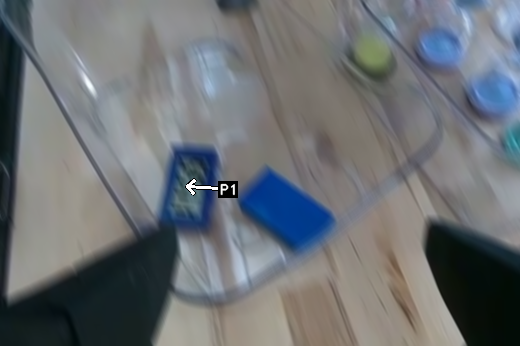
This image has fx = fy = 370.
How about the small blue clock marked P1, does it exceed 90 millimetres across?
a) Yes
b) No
b
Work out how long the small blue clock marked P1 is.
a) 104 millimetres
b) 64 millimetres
b
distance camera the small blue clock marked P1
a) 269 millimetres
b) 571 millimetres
a
